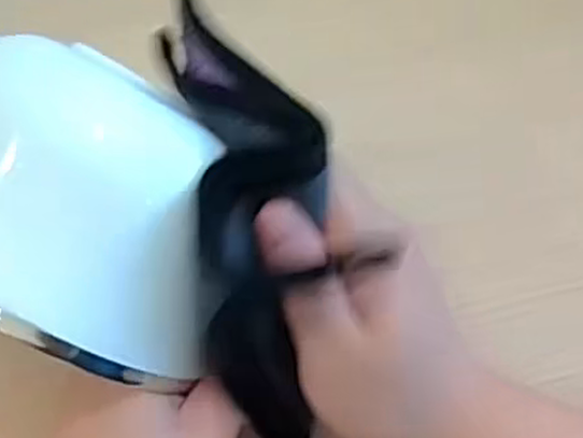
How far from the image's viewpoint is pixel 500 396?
0.33 meters

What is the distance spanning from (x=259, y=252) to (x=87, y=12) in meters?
0.38

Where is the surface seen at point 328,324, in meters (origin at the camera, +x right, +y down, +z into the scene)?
(0.014, 0.039, 0.301)

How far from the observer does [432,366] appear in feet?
0.99

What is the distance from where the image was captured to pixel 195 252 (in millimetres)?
285

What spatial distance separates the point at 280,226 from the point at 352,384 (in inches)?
2.53

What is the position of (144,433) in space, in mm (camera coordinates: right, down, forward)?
(-58, 84, 320)

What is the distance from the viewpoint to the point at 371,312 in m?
0.30

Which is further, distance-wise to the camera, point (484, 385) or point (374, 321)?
point (484, 385)

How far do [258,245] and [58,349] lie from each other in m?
0.08

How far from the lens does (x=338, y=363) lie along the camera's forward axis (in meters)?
0.30

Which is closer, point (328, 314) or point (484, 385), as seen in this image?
point (328, 314)

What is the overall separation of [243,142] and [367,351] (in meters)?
0.09

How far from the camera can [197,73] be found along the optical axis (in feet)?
1.00

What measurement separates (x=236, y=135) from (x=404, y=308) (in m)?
0.09

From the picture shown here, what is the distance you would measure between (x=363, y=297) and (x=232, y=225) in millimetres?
54

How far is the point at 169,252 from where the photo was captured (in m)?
0.29

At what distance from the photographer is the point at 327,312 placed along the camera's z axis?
0.30 metres

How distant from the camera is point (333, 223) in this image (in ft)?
1.00

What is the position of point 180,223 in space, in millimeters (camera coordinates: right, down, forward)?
(-39, 2, 284)
